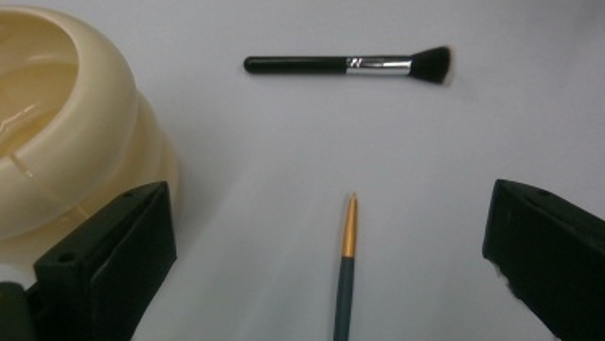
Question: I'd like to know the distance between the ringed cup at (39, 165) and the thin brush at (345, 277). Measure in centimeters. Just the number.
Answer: 14.4

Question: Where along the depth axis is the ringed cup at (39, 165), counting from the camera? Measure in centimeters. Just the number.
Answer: 11.1

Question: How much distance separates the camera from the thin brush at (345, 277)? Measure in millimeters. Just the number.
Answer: 187

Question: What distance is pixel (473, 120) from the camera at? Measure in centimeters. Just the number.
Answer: 24.4

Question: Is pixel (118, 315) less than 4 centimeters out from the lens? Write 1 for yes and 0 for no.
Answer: 0

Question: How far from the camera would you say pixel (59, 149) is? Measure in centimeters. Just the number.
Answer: 11.5

